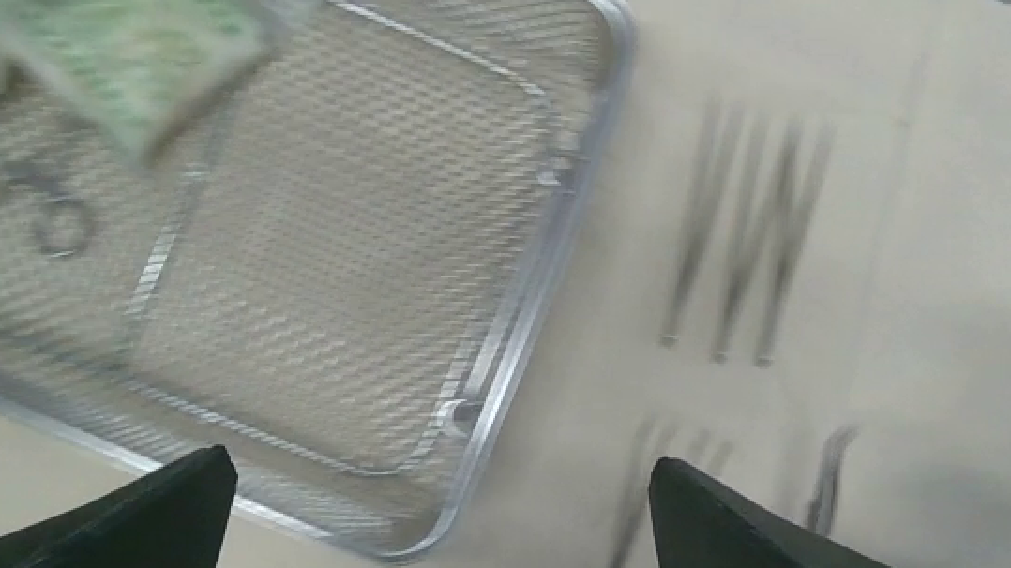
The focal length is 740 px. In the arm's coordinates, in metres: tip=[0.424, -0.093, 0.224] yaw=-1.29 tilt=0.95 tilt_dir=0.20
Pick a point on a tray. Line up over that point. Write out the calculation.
Tray: at (314, 295)
Where the gripper would land: (410, 447)
Gap right in the image ≈ -0.047 m
Gap up in the image ≈ 0.073 m
Image right, in the arm's axes = (cos(yaw), sin(yaw)) = (cos(-1.29), sin(-1.29)) = (0.277, -0.961)
Image up, in the arm's axes = (-sin(yaw), cos(yaw)) = (0.961, 0.277)
Move = gap right × image right + gap up × image up = -0.047 × (0.277, -0.961) + 0.073 × (0.961, 0.277) = (0.057, 0.065) m
Target = tip + move = (0.424, -0.093) + (0.057, 0.065) = (0.481, -0.028) m
Length of the move = √(0.057² + 0.065²) = 0.086 m
Lined up already (within 0.02 m)? 0.086 ≥ 0.02, so no
